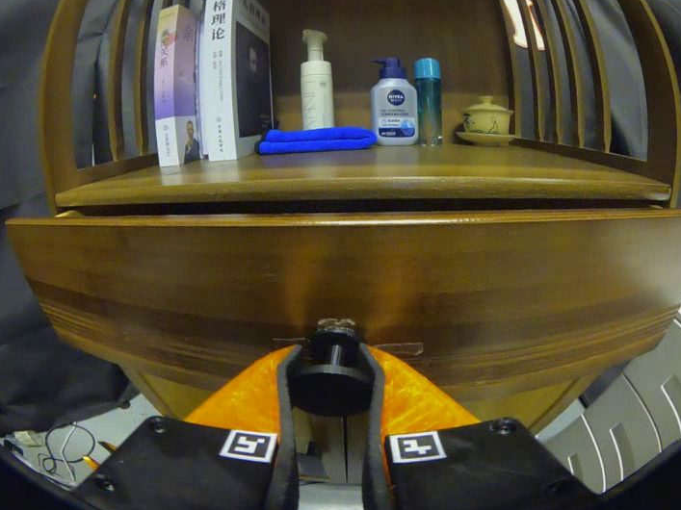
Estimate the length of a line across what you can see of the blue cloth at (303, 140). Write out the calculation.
True size ~ 13.7 cm
Opposite edges: (258, 143), (375, 137)
Apparent size = sqrt((375 - 258)**2 + (143 - 137)**2) = 117 px
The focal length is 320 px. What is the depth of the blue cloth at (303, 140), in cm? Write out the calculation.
Depth = focal length * true size / apparent size = 320 * 13.7 / 117 = 37.5 cm
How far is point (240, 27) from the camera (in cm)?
29.4
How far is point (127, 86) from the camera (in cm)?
29.5
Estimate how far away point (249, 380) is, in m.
0.104
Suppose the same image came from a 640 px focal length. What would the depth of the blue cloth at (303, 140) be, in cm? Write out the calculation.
Depth = focal length * true size / apparent size = 640 * 13.7 / 117 = 74.9 cm
